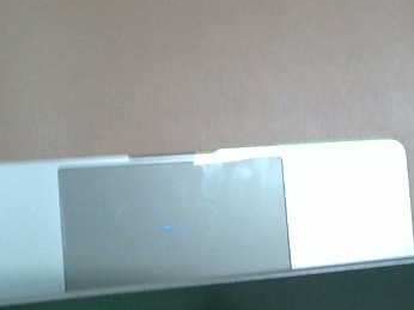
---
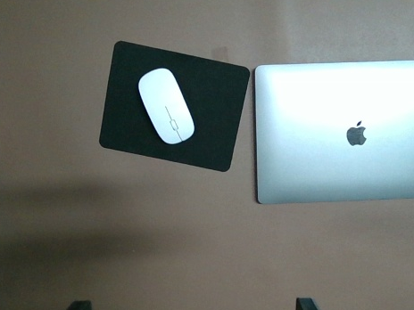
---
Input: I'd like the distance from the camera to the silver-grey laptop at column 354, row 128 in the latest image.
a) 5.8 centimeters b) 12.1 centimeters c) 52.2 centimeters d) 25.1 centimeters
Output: c
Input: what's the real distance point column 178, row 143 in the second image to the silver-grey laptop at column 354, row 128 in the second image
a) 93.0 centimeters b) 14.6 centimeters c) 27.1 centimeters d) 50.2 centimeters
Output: c
